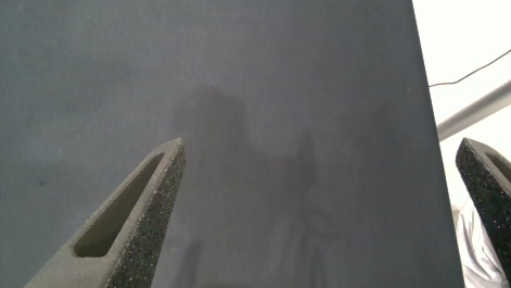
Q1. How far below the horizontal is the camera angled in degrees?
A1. 69

